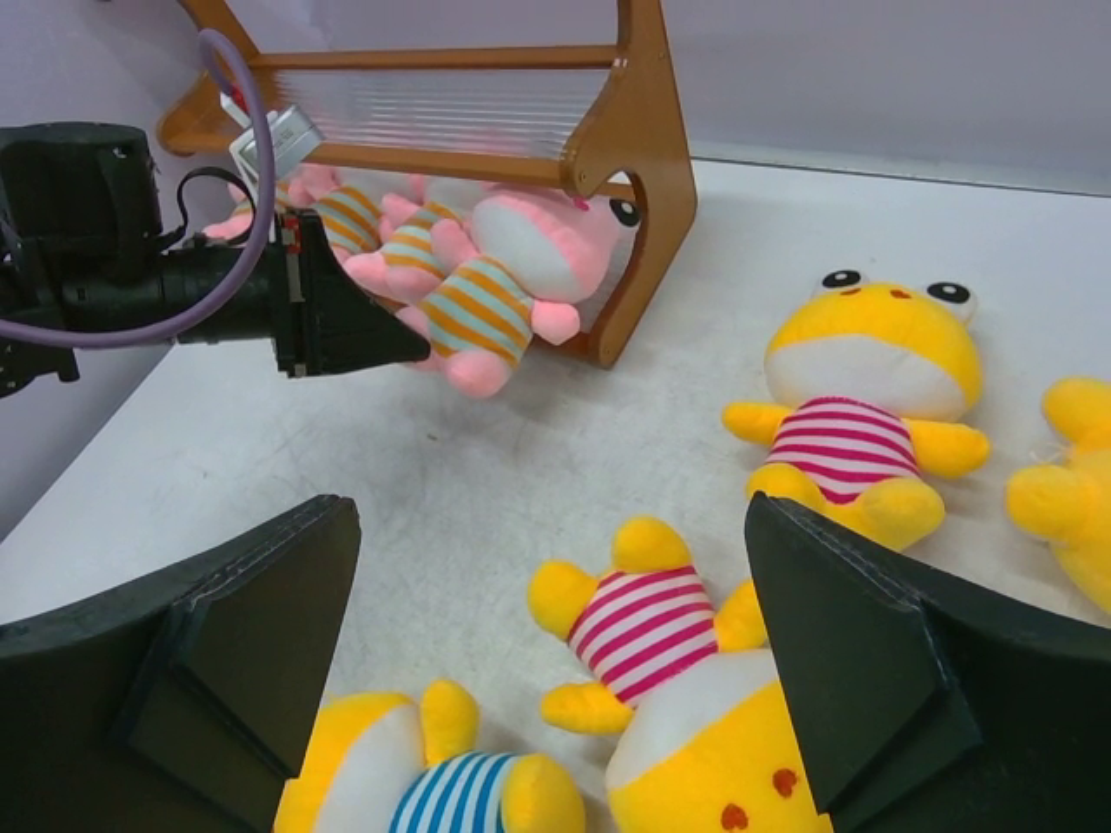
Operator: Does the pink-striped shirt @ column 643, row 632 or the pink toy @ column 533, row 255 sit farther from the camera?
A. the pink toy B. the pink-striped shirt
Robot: A
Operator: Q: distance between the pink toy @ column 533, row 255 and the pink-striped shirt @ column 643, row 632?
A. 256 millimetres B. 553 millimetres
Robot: A
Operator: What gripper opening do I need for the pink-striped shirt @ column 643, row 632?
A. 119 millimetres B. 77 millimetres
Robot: B
